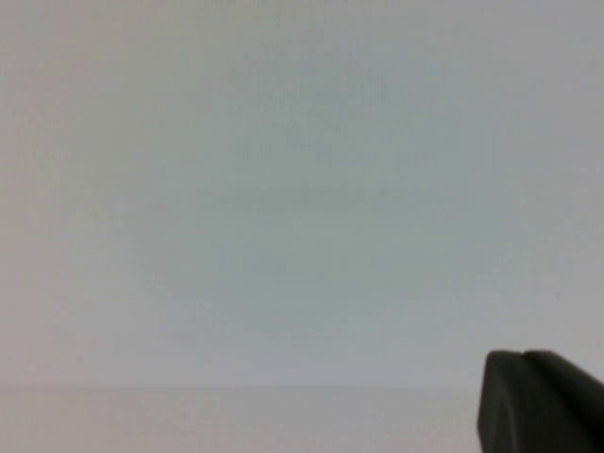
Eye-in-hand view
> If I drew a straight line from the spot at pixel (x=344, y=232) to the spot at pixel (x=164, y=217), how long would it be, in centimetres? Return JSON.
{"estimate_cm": 17.3}
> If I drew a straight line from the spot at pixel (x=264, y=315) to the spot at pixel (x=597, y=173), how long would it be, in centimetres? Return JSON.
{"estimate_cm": 33.4}
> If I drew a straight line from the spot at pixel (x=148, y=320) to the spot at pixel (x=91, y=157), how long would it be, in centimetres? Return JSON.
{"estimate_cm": 17.4}
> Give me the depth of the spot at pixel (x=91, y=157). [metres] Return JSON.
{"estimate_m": 0.530}
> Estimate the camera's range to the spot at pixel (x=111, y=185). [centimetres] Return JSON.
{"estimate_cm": 53.8}
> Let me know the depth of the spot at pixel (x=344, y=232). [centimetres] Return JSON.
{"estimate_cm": 53.8}
